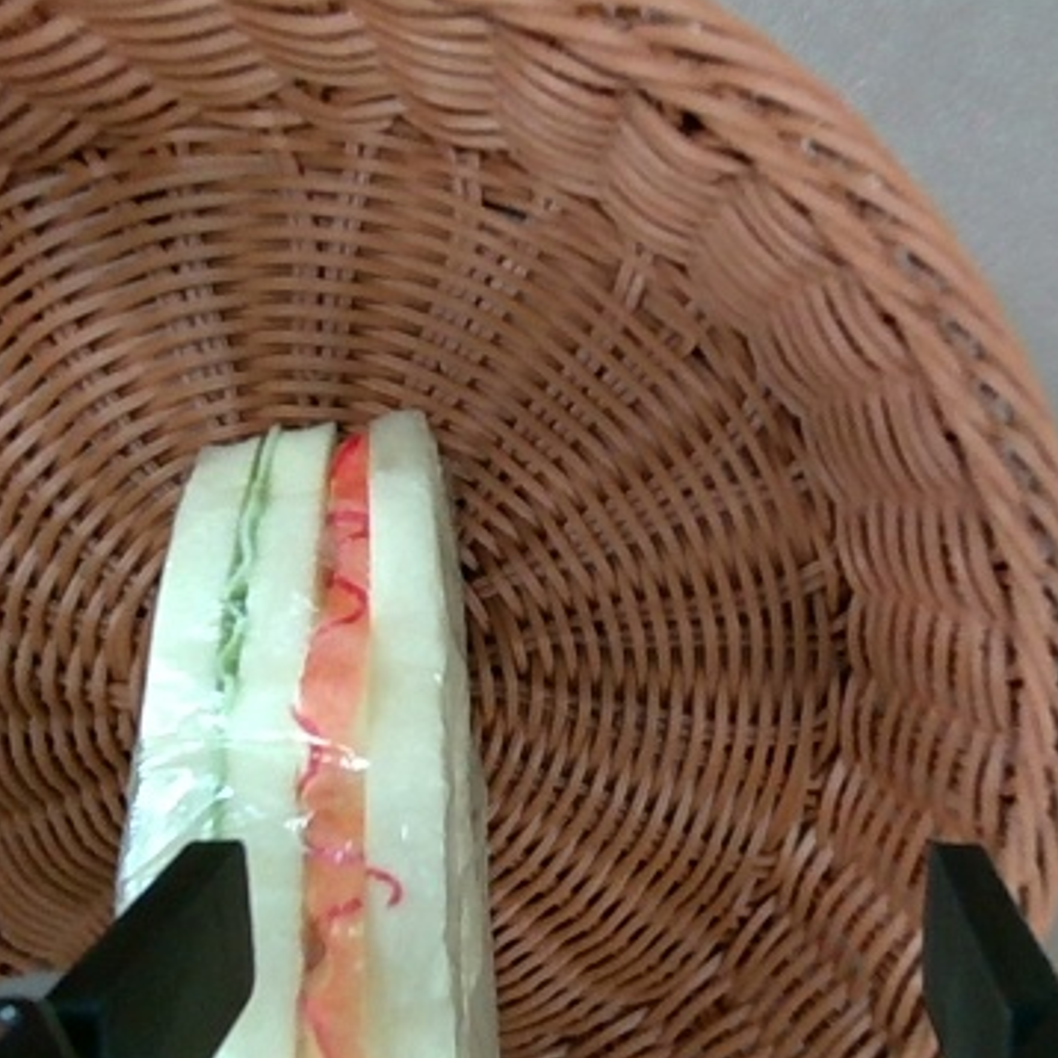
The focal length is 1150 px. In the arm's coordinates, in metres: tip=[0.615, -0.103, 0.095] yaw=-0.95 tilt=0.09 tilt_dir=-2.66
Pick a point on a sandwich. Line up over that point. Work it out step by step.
Sandwich: at (305, 746)
Going straight down, the gripper lands at: (626, 646)
Offset right in the picture ≈ -0.049 m
Offset up in the picture ≈ 0.008 m (measured parallel to the ground, though from here the point appears below the landing spot)
Picture right, in the arm's axes = (cos(yaw), sin(yaw)) = (cos(-0.95), sin(-0.95)) = (0.582, -0.813)
Picture up, in the arm's axes = (-sin(yaw), cos(yaw)) = (0.813, 0.582)
Move = offset right × picture right + offset up × picture up = -0.049 × (0.582, -0.813) + 0.008 × (0.813, 0.582) = (-0.022, 0.044) m
Target = tip + move = (0.615, -0.103) + (-0.022, 0.044) = (0.593, -0.059) m
Distance to move = √((-0.022)² + 0.044²) = 0.049 m
Lined up before moving (within 0.02 m)? 0.049 ≥ 0.02, so no
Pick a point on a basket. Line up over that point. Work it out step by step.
Basket: at (766, 362)
Going straight down, the gripper lands at: (626, 646)
Offset right in the picture ≈ 0.029 m
Offset up in the picture ≈ 0.059 m
Picture right, in the arm's axes = (cos(yaw), sin(yaw)) = (cos(-0.95), sin(-0.95)) = (0.582, -0.813)
Picture up, in the arm's axes = (-sin(yaw), cos(yaw)) = (0.813, 0.582)
Move = offset right × picture right + offset up × picture up = 0.029 × (0.582, -0.813) + 0.059 × (0.813, 0.582) = (0.065, 0.011) m
Target = tip + move = (0.615, -0.103) + (0.065, 0.011) = (0.680, -0.092) m
Distance to move = √(0.065² + 0.011²) = 0.066 m
Lined up before moving (within 0.02 m)? 0.066 ≥ 0.02, so no
